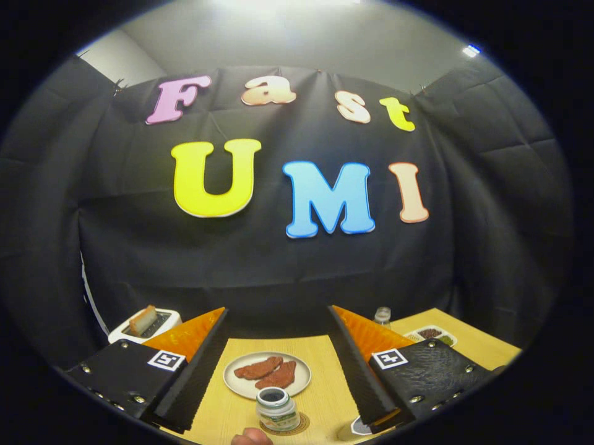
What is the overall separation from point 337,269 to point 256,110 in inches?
29.41

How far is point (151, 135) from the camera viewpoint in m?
0.555

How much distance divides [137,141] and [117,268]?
1.822 feet

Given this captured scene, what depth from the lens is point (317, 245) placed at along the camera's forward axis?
0.664 metres

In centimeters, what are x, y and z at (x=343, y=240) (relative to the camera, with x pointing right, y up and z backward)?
(16.3, -6.9, -68.9)

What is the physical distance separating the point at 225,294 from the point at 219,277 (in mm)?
66

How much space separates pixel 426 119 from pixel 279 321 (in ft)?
4.681

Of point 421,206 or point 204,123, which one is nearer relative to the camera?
point 204,123

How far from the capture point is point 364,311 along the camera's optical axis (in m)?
0.685

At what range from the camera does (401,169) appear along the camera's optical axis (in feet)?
2.575

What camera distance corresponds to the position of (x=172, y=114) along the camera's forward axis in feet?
1.923

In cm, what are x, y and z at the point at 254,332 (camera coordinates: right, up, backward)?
(-13.8, -42.8, -58.5)

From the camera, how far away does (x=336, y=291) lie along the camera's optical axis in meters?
0.665

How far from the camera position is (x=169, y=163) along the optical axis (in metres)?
0.565

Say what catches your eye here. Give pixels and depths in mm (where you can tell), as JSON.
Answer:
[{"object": "small food tray", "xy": [430, 332], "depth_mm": 425}, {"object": "wooden table", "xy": [325, 395]}, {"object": "small bottle", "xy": [276, 409]}, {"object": "clear bottle", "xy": [382, 316]}, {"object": "round brown coaster", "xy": [297, 430]}, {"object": "white plate", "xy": [242, 384]}]

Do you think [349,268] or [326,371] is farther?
[349,268]

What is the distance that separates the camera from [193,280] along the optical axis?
55.8 cm

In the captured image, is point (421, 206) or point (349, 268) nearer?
point (349, 268)
